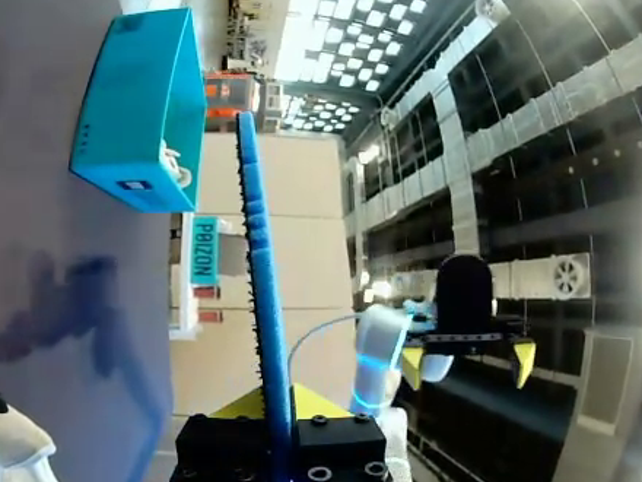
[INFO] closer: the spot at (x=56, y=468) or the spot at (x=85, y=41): The spot at (x=56, y=468).
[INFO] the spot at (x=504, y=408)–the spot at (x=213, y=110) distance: 636.5cm.
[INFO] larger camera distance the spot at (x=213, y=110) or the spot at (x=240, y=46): The spot at (x=240, y=46).
